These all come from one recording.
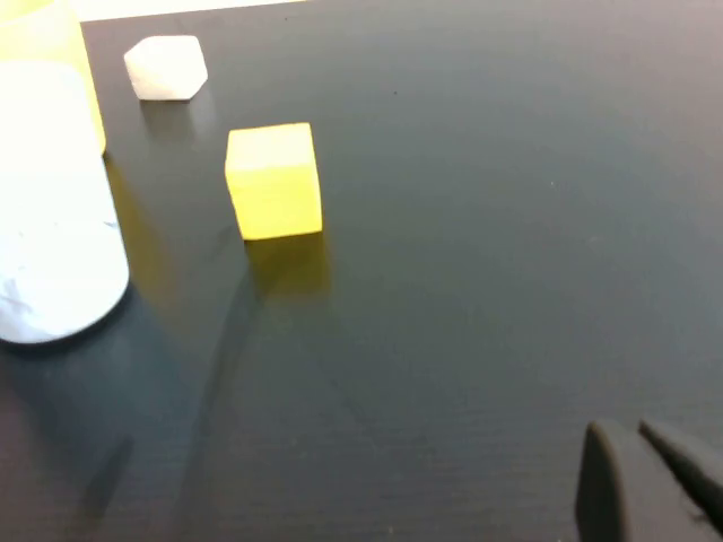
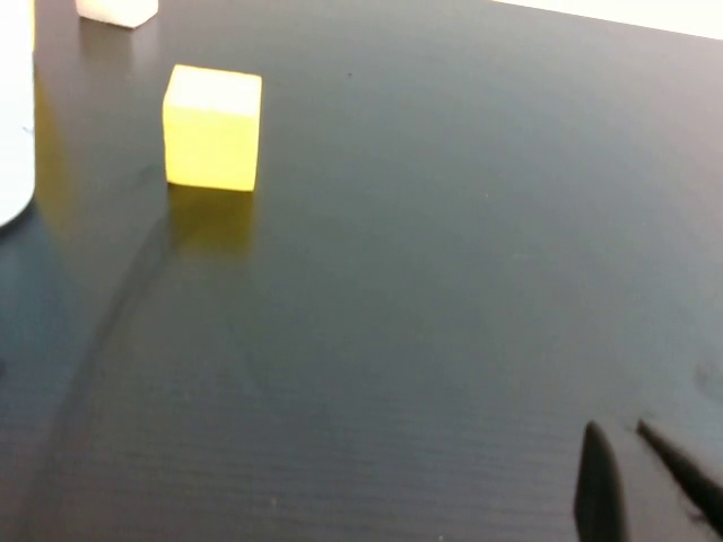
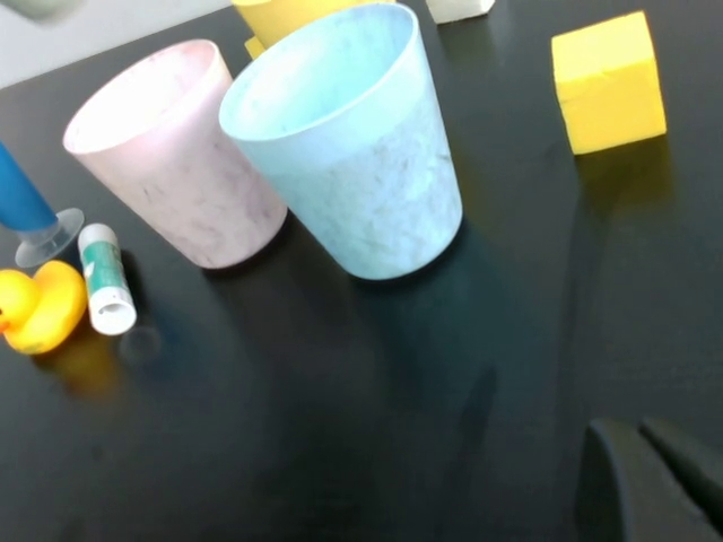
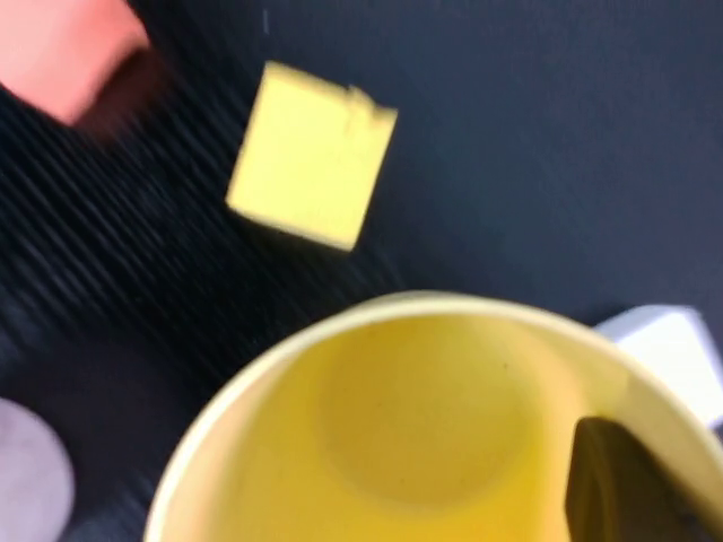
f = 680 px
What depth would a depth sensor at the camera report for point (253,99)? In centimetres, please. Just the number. 20.9
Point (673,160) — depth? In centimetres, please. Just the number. 21.5
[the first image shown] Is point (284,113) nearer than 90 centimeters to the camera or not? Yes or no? yes
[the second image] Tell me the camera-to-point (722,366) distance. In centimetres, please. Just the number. 22.3
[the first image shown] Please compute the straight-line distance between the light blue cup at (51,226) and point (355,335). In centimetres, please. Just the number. 10.0
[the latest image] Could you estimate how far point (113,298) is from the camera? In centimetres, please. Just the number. 21.0
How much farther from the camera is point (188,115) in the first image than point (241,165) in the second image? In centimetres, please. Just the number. 10.2
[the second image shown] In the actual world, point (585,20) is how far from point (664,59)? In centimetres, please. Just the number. 5.9
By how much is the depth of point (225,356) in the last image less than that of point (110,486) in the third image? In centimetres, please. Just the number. 3.8
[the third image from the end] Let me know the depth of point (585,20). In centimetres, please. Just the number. 44.6
